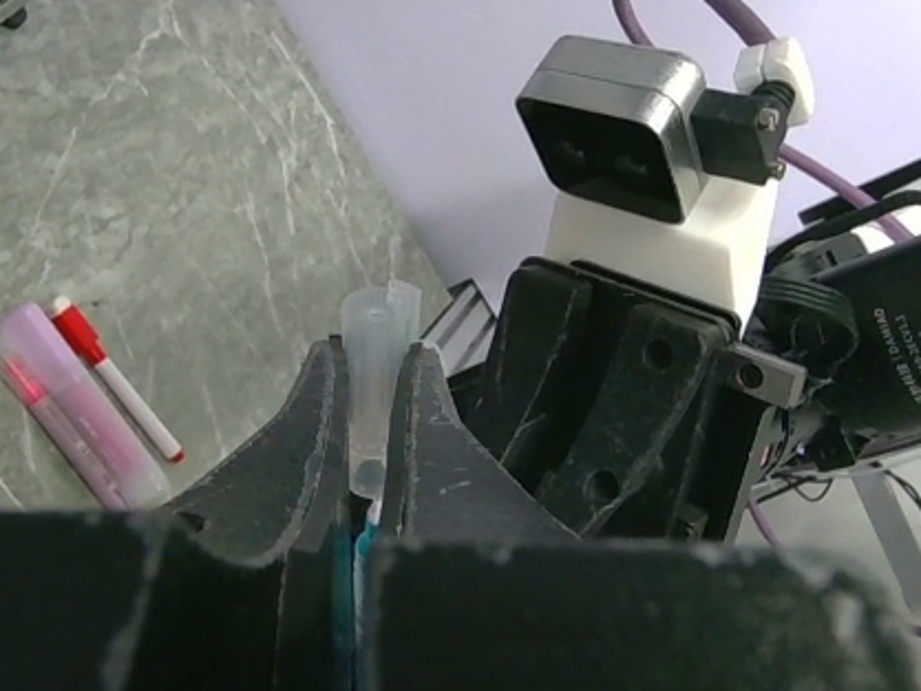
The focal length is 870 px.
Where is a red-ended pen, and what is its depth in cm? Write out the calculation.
Pixel: (67, 316)
Edge pixels: (54, 303), (183, 457)
Span in the image = sqrt((183 - 54)^2 + (457 - 303)^2) = 201 px
Physical span: about 11.1 cm
Distance from the camera = focal length * physical span / span in the image = 870 * 11.1 / 201 = 48.0 cm
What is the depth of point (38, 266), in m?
0.470
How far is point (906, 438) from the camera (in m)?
0.284
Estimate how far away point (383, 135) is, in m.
0.884
